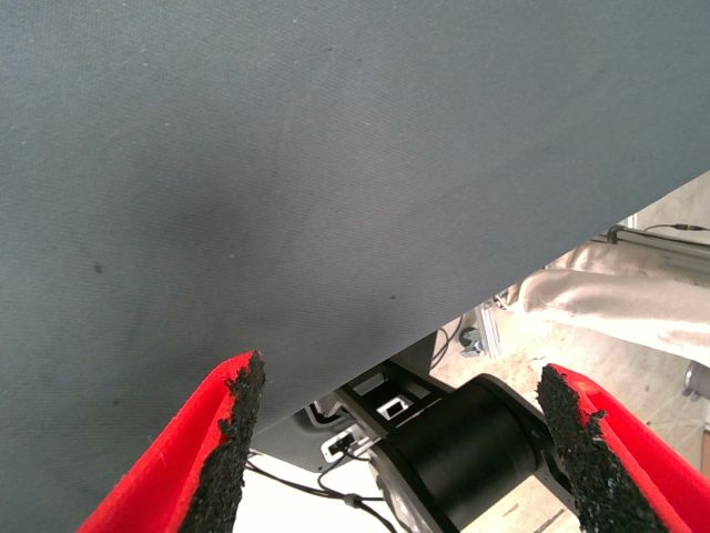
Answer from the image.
- point (57, 470) depth: 14.3 centimetres
- more distant: point (326, 267) or point (113, 41): point (326, 267)
- depth to point (250, 161): 14.6 centimetres
- distance between point (250, 161) and point (47, 287): 7.3 centimetres
